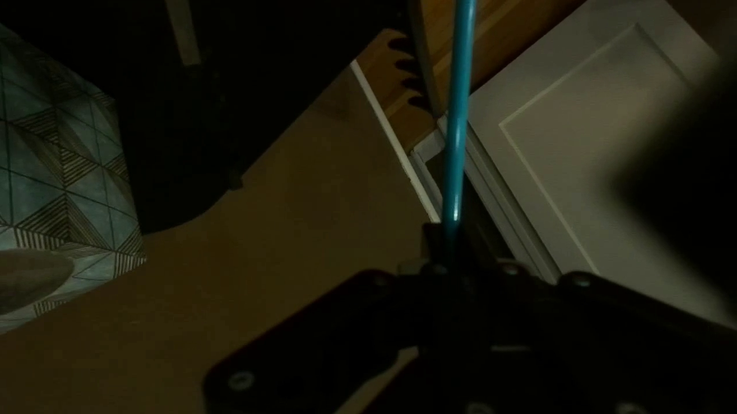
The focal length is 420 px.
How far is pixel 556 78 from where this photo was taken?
1611 mm

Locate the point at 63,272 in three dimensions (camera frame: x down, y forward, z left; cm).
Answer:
(3.5, 22.9, 16.3)

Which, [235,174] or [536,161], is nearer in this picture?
[235,174]

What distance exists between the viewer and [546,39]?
5.341 ft

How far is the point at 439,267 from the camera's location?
127 mm

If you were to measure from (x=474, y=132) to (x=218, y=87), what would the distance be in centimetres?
160.3

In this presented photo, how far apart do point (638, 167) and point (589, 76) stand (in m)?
0.374

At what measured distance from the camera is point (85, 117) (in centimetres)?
25.8

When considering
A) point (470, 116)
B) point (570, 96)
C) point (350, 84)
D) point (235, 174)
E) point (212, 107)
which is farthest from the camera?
point (470, 116)

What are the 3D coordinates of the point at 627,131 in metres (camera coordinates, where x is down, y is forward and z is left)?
(-0.264, 1.478, -0.905)

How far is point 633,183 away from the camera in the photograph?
146.7cm

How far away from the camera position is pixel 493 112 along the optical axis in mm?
1759

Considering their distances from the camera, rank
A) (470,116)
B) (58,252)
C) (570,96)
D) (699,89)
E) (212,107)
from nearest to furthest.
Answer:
(58,252)
(212,107)
(699,89)
(570,96)
(470,116)

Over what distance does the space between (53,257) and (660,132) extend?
5.542ft

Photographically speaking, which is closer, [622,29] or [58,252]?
[58,252]

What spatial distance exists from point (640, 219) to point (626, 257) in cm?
13.8

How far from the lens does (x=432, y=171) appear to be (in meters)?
2.012

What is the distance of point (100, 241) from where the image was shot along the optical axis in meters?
0.225

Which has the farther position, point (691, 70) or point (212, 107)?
point (691, 70)

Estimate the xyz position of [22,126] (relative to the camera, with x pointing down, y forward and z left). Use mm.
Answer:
(-39, 207, 168)

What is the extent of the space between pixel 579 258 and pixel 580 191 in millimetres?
249

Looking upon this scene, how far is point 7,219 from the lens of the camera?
7.10 inches

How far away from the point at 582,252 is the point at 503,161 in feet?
1.519
